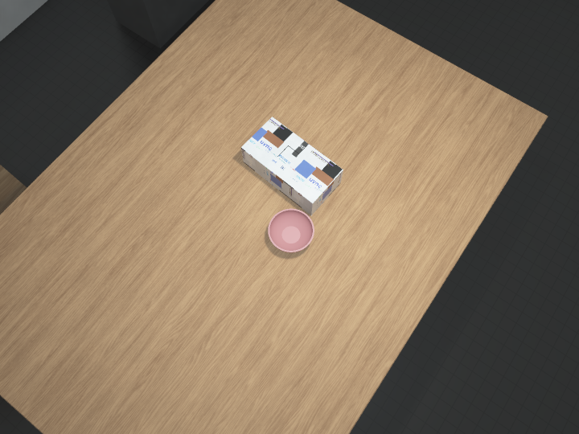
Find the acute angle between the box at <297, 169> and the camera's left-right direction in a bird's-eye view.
41 degrees
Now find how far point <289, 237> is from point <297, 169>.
16.2cm
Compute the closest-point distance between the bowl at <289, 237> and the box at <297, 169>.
1.6cm
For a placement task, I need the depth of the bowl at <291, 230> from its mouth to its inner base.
3.3cm
